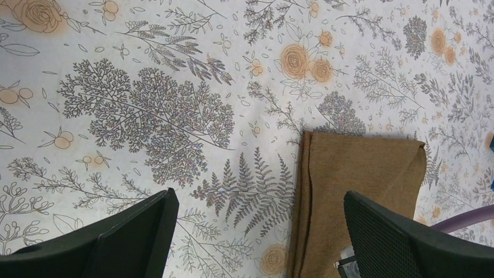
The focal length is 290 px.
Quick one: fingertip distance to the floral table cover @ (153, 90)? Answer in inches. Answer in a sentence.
The gap from the gripper tips to the floral table cover @ (153, 90) is around 6.8 inches.
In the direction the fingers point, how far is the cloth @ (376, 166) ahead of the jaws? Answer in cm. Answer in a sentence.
Measured along the approach axis, the fingertips are short of the cloth @ (376, 166) by 16.9 centimeters.
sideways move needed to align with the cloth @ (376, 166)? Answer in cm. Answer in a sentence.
The side-to-side move that centers the gripper on the cloth @ (376, 166) is 16.0 centimeters to the right.
